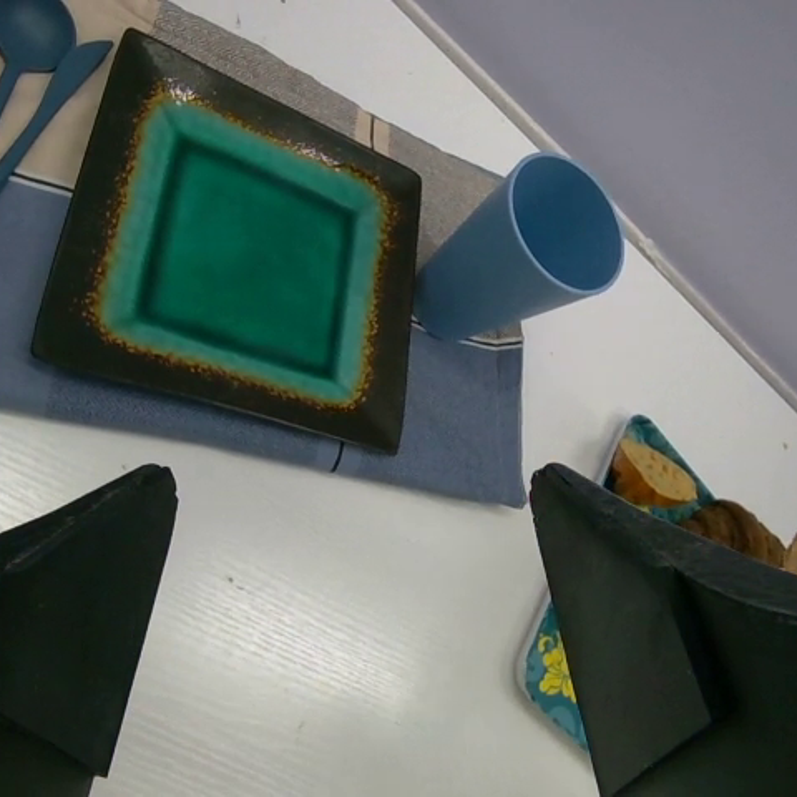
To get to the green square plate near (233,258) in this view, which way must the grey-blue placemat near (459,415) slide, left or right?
left

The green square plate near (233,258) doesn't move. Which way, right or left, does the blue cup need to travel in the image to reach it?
left

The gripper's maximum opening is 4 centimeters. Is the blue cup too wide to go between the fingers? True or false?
True.

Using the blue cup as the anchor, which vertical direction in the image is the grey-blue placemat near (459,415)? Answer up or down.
down

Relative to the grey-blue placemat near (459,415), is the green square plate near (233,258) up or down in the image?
up

